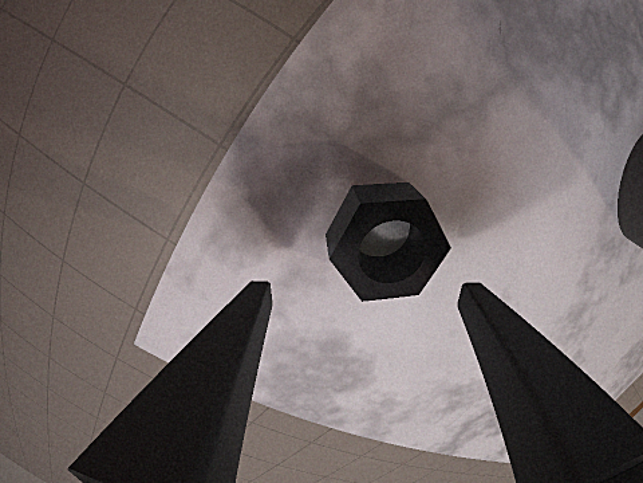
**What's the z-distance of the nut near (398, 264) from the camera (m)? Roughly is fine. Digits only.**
0.13

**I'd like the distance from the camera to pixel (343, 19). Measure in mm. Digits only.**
95

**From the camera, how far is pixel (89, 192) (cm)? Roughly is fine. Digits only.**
12

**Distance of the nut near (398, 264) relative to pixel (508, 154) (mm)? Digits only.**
66

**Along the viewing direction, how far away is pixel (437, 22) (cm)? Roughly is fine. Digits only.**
10

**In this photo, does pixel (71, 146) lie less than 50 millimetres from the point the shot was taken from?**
no

